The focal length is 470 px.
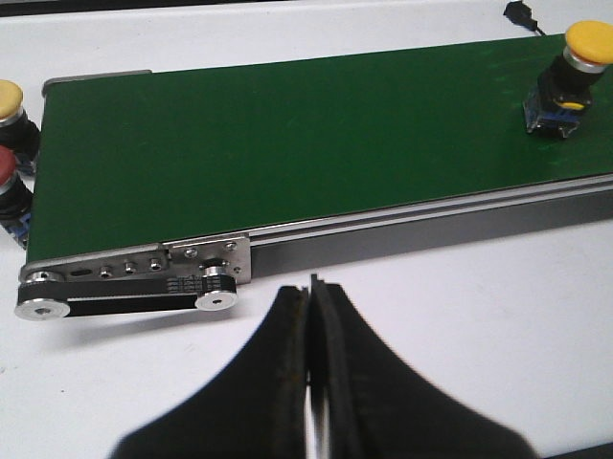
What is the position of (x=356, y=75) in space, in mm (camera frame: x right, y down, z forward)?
(39, -106, 374)

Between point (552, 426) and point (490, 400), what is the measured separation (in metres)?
0.04

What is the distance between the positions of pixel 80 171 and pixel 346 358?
27.9cm

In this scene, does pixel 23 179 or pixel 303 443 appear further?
pixel 23 179

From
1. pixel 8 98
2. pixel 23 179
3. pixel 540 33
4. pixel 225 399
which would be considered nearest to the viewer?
pixel 225 399

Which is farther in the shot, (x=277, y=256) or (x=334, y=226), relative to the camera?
(x=277, y=256)

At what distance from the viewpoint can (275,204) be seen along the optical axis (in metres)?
0.30

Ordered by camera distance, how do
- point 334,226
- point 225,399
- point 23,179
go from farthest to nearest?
1. point 23,179
2. point 334,226
3. point 225,399

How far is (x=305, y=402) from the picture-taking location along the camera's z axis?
8.0 centimetres

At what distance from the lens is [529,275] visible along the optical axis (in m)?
0.36

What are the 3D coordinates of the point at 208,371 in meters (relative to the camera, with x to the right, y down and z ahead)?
(-0.065, 0.108, 0.312)

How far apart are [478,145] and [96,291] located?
27.0 centimetres

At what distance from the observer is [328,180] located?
31.6 cm

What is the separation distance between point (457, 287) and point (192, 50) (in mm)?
344

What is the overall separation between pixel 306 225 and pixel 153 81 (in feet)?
0.55

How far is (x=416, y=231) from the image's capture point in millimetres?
377

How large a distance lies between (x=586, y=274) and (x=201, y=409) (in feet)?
1.24

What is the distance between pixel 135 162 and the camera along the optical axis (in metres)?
0.32

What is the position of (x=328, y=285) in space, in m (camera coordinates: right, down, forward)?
(0.005, 0.019, 0.118)

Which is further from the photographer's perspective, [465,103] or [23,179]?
[23,179]

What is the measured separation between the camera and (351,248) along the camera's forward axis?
0.37 m

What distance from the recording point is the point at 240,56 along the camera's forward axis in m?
0.48

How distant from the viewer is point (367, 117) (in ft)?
1.15
